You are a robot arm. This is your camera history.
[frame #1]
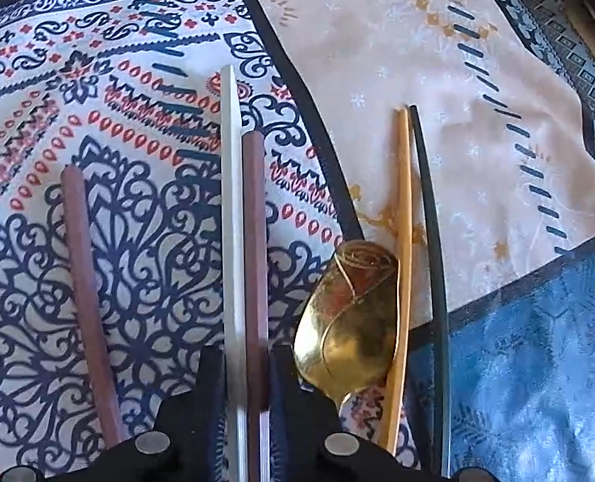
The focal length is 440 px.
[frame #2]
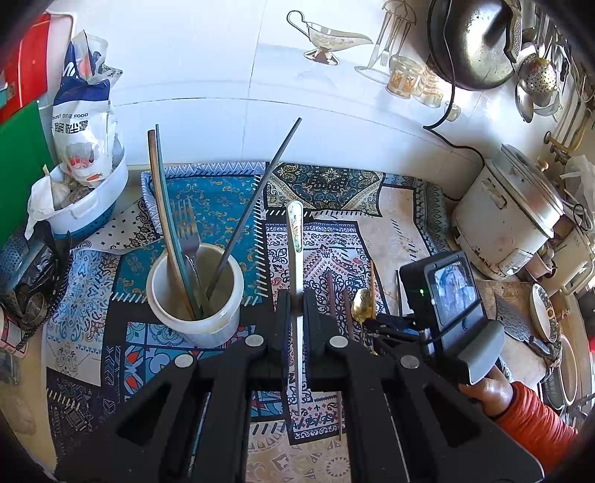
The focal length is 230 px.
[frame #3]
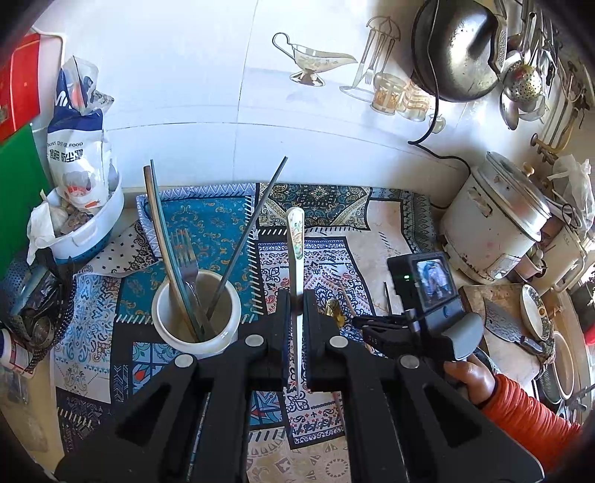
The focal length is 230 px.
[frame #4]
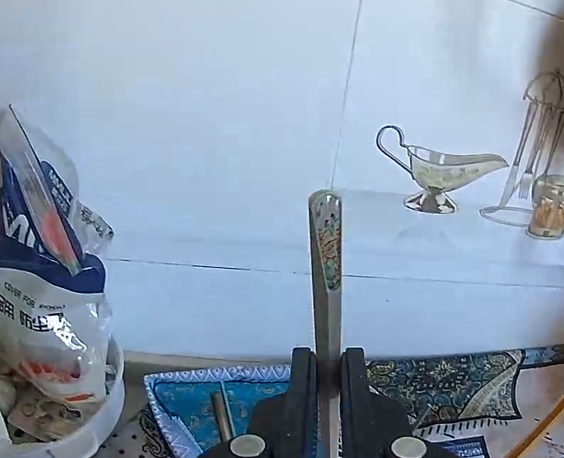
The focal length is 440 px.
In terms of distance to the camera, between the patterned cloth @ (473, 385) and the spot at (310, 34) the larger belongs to the patterned cloth @ (473, 385).
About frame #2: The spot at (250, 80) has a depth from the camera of 28.0cm.
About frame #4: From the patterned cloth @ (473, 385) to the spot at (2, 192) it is 56.0cm.
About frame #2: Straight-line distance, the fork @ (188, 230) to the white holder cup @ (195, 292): 6.5cm.
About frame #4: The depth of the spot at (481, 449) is 43.6cm.
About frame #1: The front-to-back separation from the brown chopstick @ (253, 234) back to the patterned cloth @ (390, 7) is 5.6cm.
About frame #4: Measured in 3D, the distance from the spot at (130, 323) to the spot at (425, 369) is 35.0cm.
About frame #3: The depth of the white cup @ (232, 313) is 20.6cm.
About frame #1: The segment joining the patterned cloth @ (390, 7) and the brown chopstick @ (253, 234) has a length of 14.1cm.
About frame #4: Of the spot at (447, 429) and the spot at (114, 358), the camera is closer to the spot at (114, 358).
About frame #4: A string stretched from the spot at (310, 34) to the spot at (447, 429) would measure 45.5cm.
